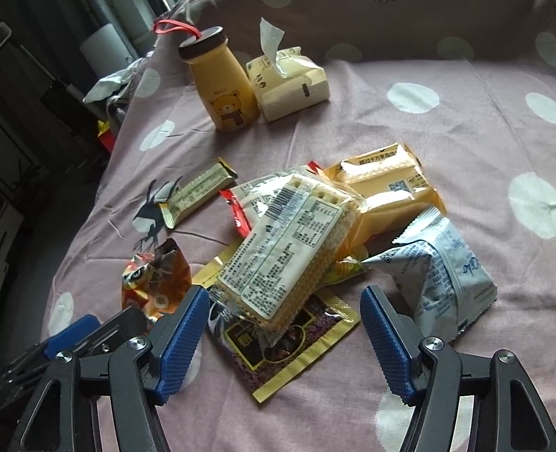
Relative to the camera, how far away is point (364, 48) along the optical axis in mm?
377

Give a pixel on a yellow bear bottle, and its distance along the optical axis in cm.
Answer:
[221,87], 29.8 cm

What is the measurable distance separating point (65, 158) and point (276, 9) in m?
2.04

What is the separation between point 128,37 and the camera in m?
0.87

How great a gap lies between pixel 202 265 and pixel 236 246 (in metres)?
0.04

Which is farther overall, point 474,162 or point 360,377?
point 474,162

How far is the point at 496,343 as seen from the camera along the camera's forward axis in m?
0.12

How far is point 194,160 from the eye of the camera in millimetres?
333

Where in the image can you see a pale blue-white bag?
[442, 273]

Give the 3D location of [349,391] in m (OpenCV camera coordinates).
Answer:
(0.044, 0.106, 0.146)

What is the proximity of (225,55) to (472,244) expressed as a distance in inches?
12.68

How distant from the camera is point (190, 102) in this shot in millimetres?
434

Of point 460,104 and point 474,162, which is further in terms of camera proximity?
point 460,104

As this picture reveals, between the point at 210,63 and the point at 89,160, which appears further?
the point at 89,160

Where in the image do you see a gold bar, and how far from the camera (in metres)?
[194,194], 0.284 metres

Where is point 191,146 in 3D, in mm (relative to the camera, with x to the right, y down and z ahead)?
(-119, -108, 352)

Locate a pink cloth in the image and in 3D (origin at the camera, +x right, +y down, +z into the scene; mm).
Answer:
[442, 163], at (151, -57, 215)

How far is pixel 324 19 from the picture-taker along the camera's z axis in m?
0.37

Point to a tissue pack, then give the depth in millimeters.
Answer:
(291, 87), 297 millimeters

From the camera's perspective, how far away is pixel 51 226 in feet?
4.25

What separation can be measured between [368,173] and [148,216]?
246mm

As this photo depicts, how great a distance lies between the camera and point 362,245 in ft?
0.62

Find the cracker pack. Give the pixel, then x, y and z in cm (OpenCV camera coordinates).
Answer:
(287, 242), at (0.6, 1.1, 17.5)
